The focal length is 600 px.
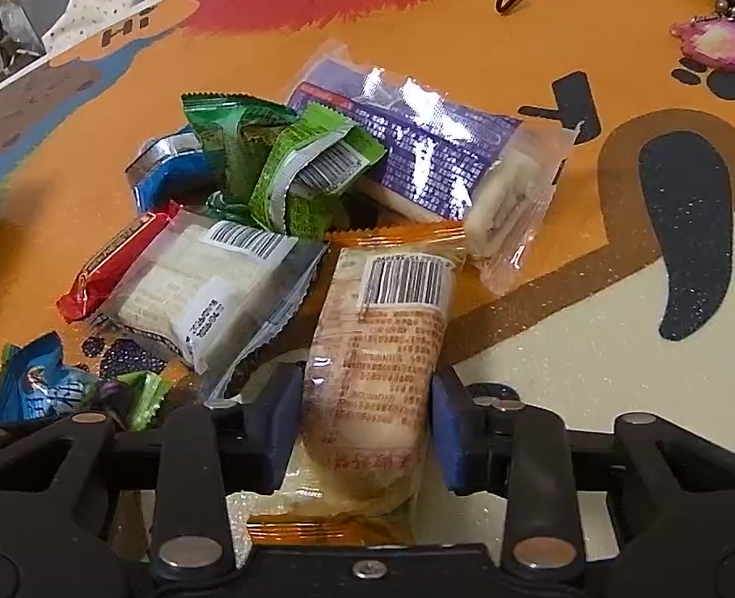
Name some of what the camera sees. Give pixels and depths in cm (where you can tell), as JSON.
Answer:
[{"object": "orange-edged bread pack", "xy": [381, 355], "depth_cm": 14.3}, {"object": "small green wrapper", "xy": [146, 397]}]

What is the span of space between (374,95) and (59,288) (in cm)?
17.7

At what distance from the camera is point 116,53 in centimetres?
44.3

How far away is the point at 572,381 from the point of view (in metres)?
0.173

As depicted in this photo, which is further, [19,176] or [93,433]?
[19,176]

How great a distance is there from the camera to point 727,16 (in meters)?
0.249

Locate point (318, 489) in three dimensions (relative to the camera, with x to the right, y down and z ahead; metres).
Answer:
(-0.011, 0.042, 0.130)

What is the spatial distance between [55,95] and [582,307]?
0.439 metres

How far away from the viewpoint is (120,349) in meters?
0.233

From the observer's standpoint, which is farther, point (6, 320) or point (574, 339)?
point (6, 320)

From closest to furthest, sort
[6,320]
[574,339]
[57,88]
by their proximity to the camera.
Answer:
[574,339], [6,320], [57,88]

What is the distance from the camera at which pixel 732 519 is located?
5.9 cm

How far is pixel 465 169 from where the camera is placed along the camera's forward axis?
0.653ft

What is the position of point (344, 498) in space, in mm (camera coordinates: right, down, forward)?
(-5, 44, 129)

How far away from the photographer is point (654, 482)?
0.240 ft

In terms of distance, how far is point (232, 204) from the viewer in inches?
9.59

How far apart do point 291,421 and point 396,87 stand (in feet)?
0.490

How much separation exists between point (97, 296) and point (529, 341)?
0.551 feet
